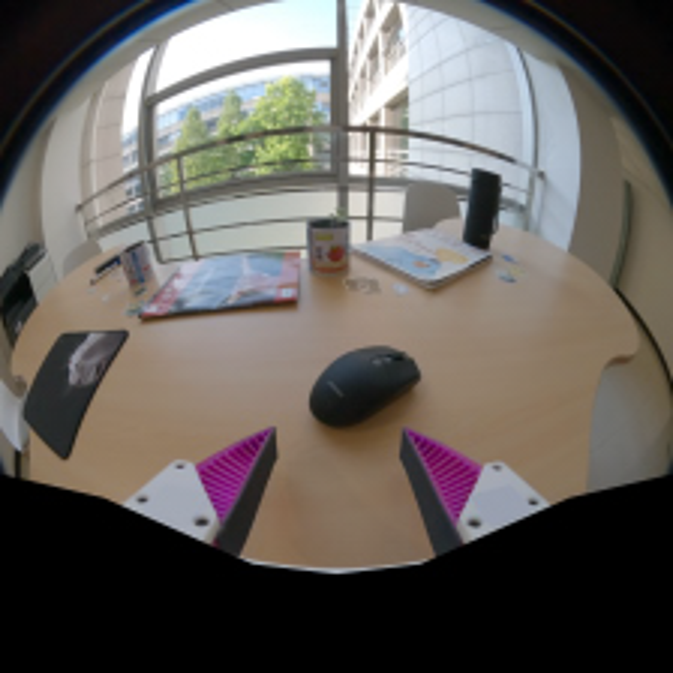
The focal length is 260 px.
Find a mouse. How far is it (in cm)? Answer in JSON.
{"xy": [359, 383], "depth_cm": 21.5}
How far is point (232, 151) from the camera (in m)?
1.32
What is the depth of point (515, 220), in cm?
166.5
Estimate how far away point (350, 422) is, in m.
0.21
